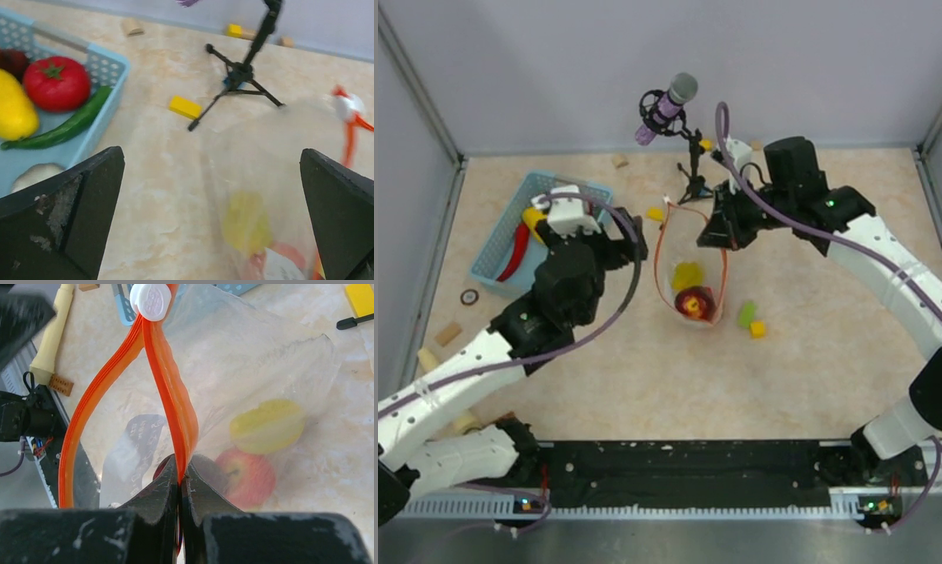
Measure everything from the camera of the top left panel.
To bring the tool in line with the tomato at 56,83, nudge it left.
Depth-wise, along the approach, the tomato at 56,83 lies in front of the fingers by 20.8 centimeters.
